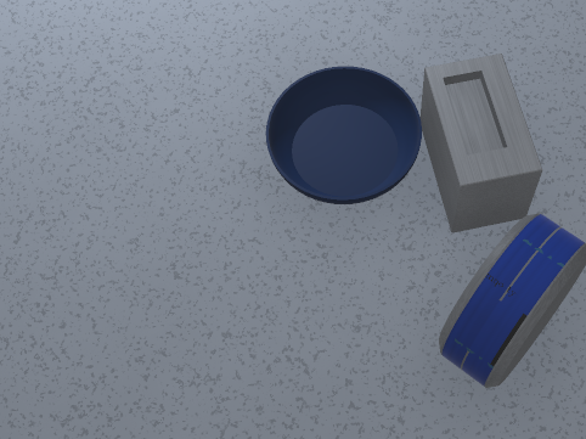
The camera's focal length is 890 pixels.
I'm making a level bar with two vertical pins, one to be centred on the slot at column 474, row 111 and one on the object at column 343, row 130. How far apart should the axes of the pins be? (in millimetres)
70mm
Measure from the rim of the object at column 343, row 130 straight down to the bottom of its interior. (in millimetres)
21mm
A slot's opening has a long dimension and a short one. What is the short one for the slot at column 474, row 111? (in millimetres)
22mm
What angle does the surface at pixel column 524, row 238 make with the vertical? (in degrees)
74 deg
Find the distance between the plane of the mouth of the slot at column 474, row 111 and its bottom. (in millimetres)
8mm
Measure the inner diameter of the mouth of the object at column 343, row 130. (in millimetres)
84mm
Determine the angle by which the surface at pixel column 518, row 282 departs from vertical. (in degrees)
78 deg
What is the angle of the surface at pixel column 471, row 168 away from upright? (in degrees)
90 deg
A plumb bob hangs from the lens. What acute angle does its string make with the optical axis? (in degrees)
26 deg
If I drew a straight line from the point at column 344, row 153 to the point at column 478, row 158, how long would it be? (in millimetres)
91mm
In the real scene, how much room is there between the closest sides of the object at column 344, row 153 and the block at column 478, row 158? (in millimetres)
4mm
